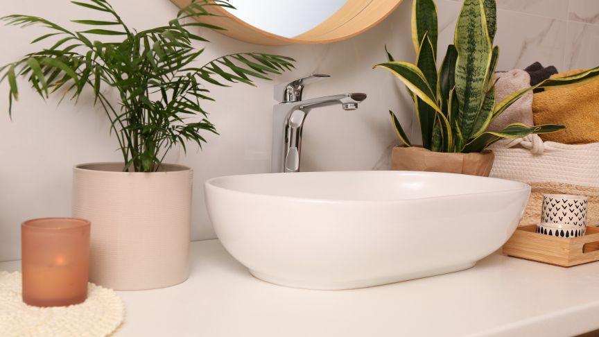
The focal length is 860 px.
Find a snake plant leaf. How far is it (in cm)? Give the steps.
Position in the image: (432, 82)
Endpoints: (427, 33), (427, 148)
Apparent size = 148 - 33 = 115 px
Physical size ~ 21.0 cm
Distance from the camera = focal length * physical size / apparent size = 860 * 21.0 / 115 = 157.0 cm
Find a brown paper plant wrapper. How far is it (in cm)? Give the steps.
Position in the image: (441, 161)
Endpoints: (391, 157), (492, 164)
Apparent size = sqrt((492 - 391)**2 + (164 - 157)**2) = 101 px
Physical size ~ 17.5 cm
Distance from the camera = focal length * physical size / apparent size = 860 * 17.5 / 101 = 149.0 cm
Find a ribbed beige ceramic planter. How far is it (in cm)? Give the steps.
Position in the image: (135, 224)
Endpoints: (109, 163), (161, 286)
Apparent size = sqrt((161 - 109)**2 + (286 - 163)**2) = 134 px
Physical size ~ 17.2 cm
Distance from the camera = focal length * physical size / apparent size = 860 * 17.2 / 134 = 110.4 cm
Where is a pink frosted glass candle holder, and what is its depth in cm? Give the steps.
Position in the image: (55, 261)
Endpoints: (53, 306), (57, 218)
Apparent size = sqrt((57 - 53)**2 + (306 - 218)**2) = 88 px
Physical size ~ 10.4 cm
Distance from the camera = focal length * physical size / apparent size = 860 * 10.4 / 88 = 101.6 cm
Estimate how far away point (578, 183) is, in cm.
149.0
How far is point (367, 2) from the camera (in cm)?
153.7
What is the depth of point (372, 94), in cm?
163.7
